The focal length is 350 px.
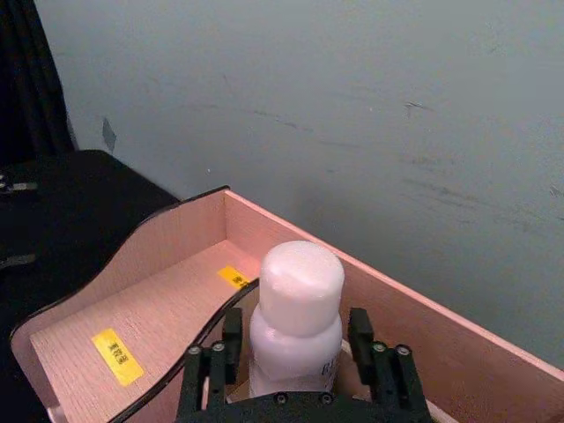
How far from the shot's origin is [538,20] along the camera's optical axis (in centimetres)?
19.7

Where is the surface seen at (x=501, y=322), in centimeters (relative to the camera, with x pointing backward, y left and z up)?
(-28.0, -18.1, -9.1)

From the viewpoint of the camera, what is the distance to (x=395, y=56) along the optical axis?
0.853 ft

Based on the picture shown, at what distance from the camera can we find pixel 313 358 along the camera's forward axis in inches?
5.70

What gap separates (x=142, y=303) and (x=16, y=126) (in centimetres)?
76.0

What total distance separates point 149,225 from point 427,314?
0.683 ft

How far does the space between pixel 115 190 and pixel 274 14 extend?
1.375 feet

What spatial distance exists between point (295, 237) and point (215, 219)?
0.300 ft

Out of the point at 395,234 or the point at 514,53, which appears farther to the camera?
the point at 395,234

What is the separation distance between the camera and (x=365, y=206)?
33.1cm

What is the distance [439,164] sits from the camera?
10.53 inches

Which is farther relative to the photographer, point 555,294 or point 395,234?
point 395,234

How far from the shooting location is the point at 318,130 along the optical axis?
335mm

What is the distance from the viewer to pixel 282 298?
0.434 ft

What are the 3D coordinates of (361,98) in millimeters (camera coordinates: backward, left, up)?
(-292, -69, 96)

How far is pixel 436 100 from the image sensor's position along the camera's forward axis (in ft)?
0.824

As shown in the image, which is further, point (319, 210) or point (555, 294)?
point (319, 210)

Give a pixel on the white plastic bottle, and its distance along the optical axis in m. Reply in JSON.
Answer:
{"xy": [296, 317], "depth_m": 0.137}
